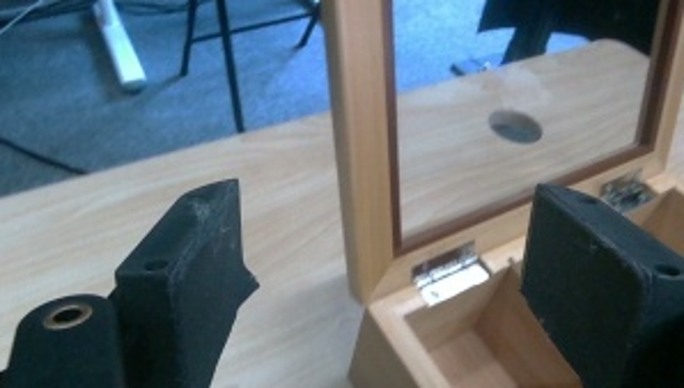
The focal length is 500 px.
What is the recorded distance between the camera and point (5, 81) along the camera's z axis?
4.420 ft

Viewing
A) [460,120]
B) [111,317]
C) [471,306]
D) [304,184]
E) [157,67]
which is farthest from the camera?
[157,67]

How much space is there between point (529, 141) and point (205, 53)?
4.735 feet

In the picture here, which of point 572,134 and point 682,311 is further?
point 572,134

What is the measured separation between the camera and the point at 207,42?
158.2 cm

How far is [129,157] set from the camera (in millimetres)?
1204

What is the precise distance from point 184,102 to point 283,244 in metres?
1.14

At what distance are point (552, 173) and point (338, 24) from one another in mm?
160

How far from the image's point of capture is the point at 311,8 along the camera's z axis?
5.781 feet

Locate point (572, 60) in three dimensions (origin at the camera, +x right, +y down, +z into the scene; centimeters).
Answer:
(12.4, -7.1, 26.8)

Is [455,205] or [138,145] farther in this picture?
[138,145]

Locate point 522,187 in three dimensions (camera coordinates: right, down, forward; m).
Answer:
(0.094, -0.004, 0.261)

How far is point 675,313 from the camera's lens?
0.07 meters

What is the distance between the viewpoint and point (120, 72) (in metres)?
1.38

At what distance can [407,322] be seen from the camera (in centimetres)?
23.0

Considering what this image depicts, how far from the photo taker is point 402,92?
21.0 centimetres

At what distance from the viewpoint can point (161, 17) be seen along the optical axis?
1665mm

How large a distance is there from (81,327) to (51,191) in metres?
0.33

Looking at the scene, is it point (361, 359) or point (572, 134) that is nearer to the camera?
point (361, 359)

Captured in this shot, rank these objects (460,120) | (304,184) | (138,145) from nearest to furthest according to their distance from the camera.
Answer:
(460,120)
(304,184)
(138,145)

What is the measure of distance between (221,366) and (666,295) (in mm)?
244

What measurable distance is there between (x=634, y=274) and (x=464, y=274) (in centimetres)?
17.4

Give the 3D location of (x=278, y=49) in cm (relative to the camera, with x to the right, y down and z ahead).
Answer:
(-20.3, -46.6, 160.6)
